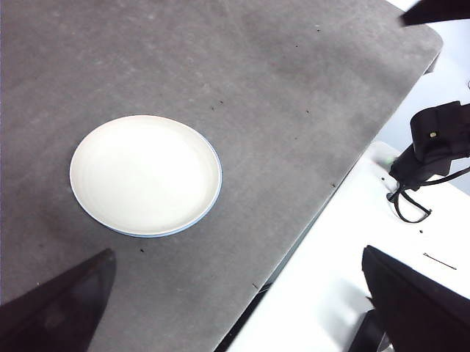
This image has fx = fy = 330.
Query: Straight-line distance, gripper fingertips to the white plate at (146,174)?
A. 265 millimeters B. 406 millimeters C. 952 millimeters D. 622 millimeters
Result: B.
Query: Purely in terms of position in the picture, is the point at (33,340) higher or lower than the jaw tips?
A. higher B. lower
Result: B.
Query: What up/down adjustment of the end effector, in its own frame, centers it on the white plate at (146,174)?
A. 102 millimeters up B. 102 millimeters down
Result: B.
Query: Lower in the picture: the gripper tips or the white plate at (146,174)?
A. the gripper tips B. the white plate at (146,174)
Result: A.
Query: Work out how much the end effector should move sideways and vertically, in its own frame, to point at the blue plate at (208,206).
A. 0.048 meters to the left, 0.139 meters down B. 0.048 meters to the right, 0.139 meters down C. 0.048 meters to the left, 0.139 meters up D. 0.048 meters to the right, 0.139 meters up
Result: A.
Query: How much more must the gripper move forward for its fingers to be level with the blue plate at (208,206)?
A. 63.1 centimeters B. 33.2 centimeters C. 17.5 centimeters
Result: B.
